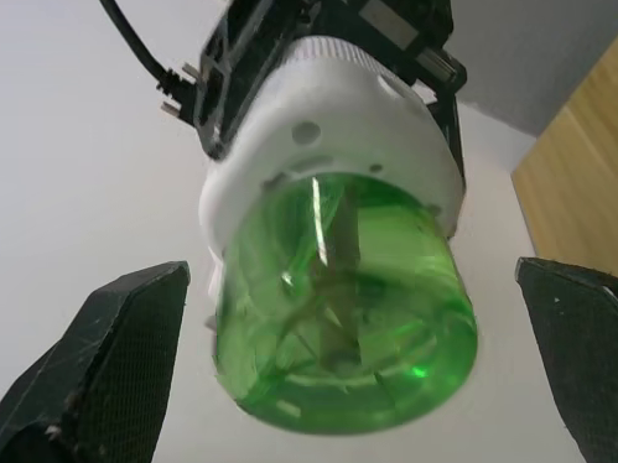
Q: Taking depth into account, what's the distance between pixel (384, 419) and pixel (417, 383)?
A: 9mm
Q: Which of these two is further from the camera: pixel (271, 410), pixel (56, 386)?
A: pixel (271, 410)
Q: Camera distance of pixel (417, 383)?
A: 92mm
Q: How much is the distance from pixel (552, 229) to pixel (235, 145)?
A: 482mm
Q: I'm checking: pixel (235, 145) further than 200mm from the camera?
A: no
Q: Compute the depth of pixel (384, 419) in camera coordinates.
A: 91mm
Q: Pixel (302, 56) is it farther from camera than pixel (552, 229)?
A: no
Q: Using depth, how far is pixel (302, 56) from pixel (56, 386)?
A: 83mm
